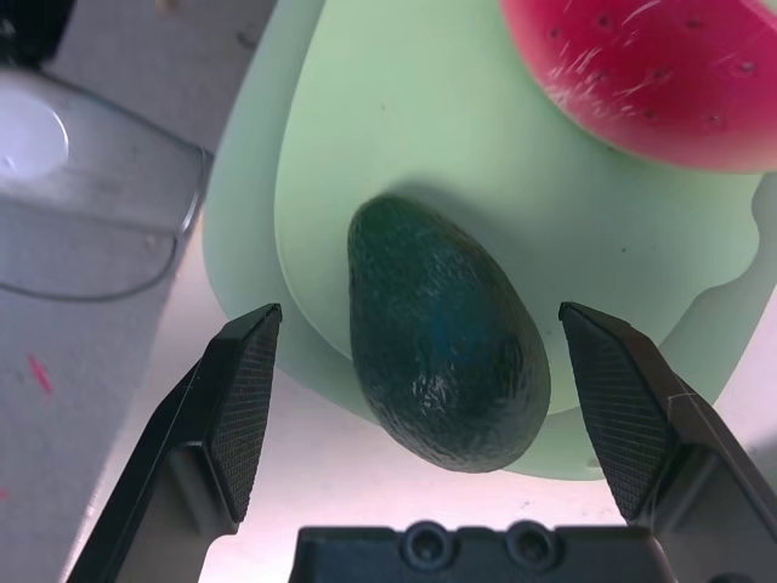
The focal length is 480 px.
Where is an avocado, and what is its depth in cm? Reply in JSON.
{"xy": [452, 367], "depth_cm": 12.1}
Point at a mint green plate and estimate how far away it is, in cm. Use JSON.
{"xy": [705, 345], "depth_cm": 17.2}
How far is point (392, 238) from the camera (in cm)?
14.3
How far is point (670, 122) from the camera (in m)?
0.15
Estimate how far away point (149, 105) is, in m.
0.85
